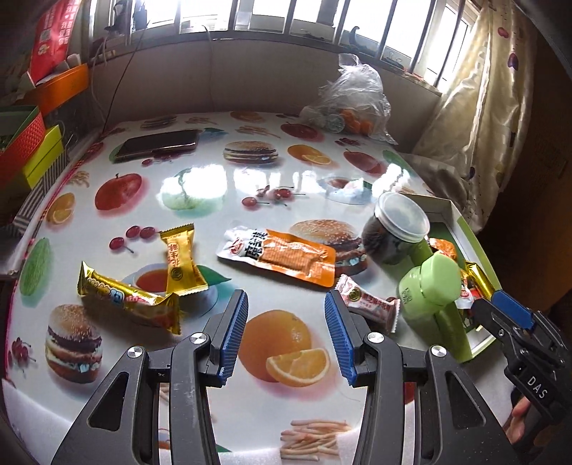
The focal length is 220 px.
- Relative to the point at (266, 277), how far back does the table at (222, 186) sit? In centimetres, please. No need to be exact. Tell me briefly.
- 7 centimeters farther.
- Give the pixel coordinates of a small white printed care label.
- This photo doesn't show any small white printed care label.
